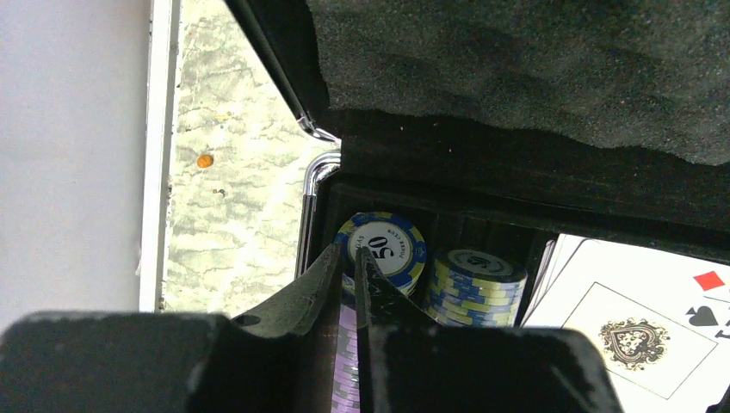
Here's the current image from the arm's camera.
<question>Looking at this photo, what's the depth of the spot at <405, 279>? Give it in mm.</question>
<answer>152 mm</answer>
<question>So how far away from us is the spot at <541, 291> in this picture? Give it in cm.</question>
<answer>16.0 cm</answer>
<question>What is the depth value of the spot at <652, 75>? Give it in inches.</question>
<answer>3.6 in</answer>
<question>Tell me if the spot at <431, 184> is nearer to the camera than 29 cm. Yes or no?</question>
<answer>yes</answer>
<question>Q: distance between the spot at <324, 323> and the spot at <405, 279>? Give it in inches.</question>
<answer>2.5 in</answer>
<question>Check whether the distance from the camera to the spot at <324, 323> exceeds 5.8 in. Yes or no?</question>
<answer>no</answer>
